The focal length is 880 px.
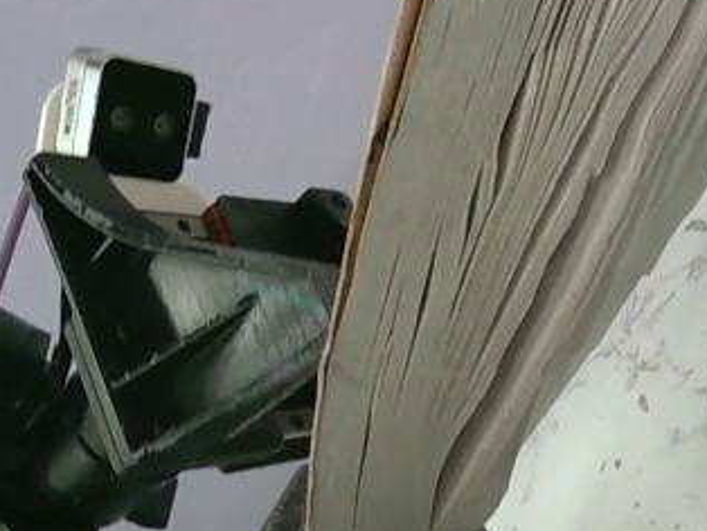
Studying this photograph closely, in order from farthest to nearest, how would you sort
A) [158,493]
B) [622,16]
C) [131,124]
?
[158,493], [131,124], [622,16]

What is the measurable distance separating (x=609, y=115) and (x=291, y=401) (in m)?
0.20

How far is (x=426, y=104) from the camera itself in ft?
0.27

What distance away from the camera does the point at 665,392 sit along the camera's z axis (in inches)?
16.45

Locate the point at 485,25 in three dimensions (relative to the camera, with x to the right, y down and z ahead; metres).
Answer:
(0.012, -0.021, 0.082)

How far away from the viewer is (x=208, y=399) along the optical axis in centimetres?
22.5

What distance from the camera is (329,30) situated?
776mm

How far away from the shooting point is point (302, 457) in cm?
29.1

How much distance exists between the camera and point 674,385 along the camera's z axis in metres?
0.41

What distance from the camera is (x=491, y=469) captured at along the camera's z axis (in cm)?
9.5

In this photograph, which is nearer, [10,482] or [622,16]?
[622,16]

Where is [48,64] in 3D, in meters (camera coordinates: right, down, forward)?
(-0.236, -0.155, 0.714)

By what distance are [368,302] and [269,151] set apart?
692 mm

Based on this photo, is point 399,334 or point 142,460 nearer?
point 399,334

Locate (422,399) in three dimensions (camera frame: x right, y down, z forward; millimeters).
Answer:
(7, 14, 90)

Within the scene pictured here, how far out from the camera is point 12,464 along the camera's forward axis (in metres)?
0.33

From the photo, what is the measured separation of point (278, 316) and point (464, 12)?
14.0 cm

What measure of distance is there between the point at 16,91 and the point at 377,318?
0.69m

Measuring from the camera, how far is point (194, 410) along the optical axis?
0.23m

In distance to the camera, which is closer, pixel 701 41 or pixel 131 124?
pixel 701 41

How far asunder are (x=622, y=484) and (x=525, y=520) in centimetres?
8.7

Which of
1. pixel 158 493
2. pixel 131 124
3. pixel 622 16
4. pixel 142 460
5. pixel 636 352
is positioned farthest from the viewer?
pixel 636 352
